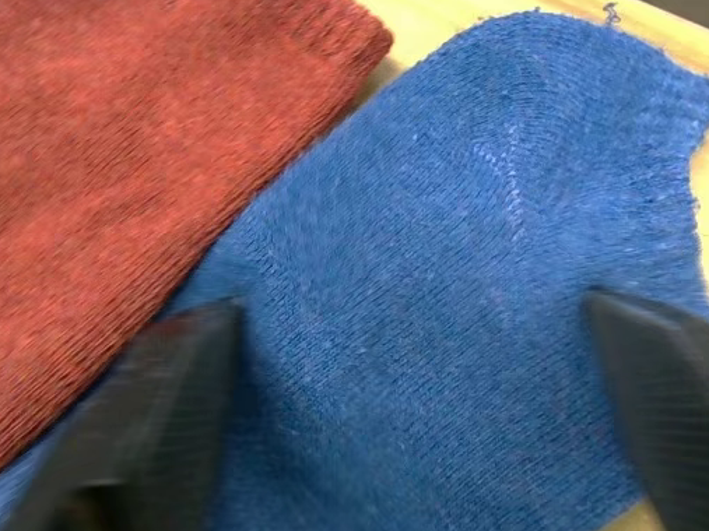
Q: Looking at this photo, what's the depth of the blue sock at (480,284)? Answer in m.
A: 0.100 metres
Q: closest to cam between the spot at pixel (628,69) and the spot at pixel (172,333)?
A: the spot at pixel (172,333)
Q: What is the depth value of the spot at pixel (49,192)? Answer in m.
A: 0.111 metres
Q: Of the spot at pixel (134,111) and the spot at pixel (143,343), which sits deeper in the scene?
A: the spot at pixel (134,111)
Q: Camera distance of the spot at pixel (362,63)? Answer in m.
A: 0.119 metres
Q: What's the distance to the spot at pixel (248,316) from the camera position? Answer in m.
A: 0.101 metres
Q: What's the 3D distance the blue sock at (480,284) to the spot at pixel (248,316)? Answer in m.
A: 0.043 metres
